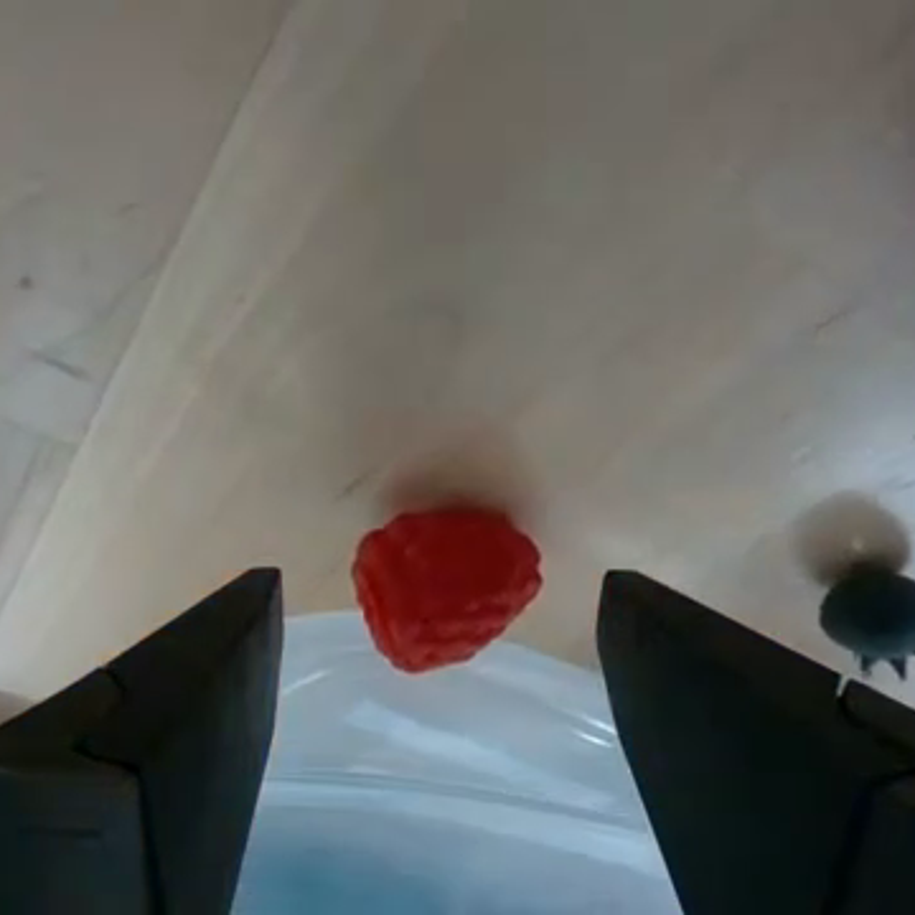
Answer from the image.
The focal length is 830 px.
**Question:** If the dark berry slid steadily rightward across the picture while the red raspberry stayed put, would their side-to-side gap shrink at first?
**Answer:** no

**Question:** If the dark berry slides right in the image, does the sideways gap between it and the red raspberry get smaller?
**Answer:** no

